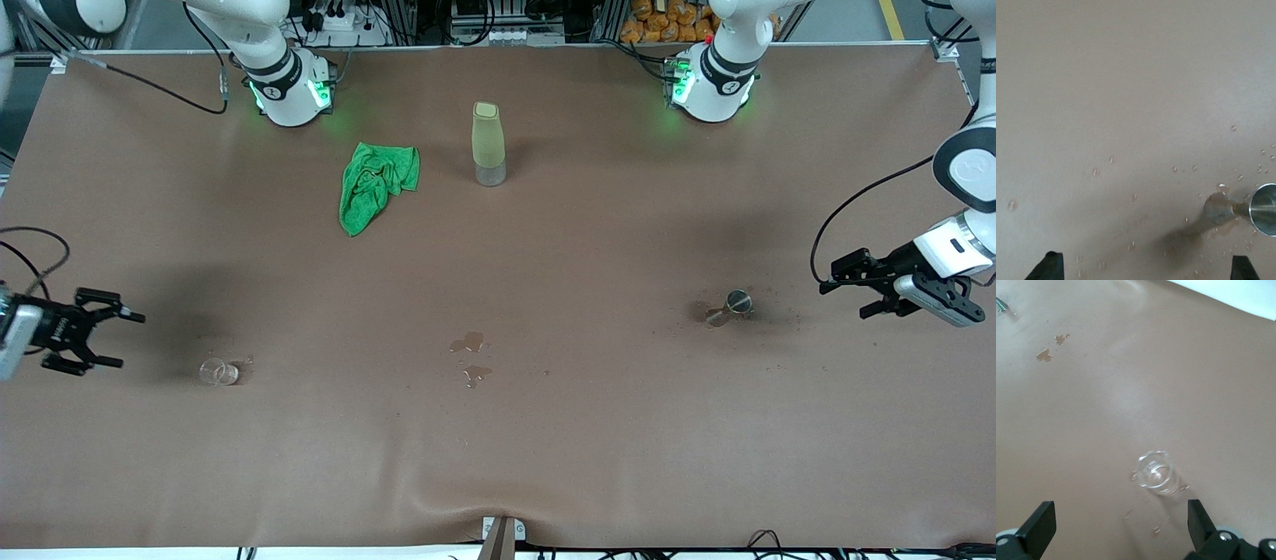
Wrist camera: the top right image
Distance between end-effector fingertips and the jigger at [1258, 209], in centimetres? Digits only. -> 17.5
